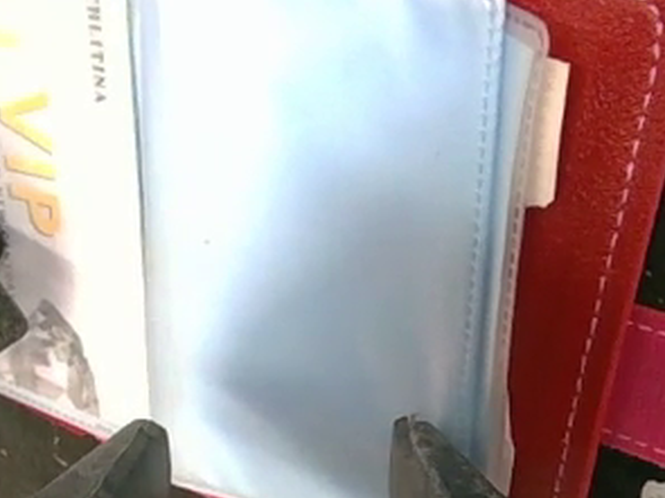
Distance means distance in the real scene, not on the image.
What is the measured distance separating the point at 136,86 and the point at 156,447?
0.056 meters

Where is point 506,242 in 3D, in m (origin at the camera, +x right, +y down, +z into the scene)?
(0.023, -0.001, 0.130)

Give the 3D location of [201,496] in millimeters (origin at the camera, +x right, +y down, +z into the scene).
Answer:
(-25, 48, 187)

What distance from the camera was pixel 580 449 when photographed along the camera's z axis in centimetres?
13.5

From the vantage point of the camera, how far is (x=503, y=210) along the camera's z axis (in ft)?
0.422

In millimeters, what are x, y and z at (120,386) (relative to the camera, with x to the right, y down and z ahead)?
(-39, 26, 179)

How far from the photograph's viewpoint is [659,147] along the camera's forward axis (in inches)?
4.68

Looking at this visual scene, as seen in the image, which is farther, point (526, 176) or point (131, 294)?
point (131, 294)

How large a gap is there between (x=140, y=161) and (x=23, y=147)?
0.027 meters

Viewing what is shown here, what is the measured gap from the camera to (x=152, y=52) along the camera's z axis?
151 millimetres

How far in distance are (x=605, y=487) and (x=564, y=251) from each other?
3.8 centimetres

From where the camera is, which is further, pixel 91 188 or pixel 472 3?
pixel 91 188

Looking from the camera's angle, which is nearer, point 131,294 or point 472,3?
point 472,3

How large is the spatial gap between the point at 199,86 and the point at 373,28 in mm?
31

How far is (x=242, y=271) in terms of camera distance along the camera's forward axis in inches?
6.11

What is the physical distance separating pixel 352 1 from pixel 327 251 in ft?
0.117

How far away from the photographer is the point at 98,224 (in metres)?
0.169

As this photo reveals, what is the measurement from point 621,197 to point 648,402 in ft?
0.094

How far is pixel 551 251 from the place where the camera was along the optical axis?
13.0 centimetres

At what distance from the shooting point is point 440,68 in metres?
0.128

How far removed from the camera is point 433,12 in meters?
0.127
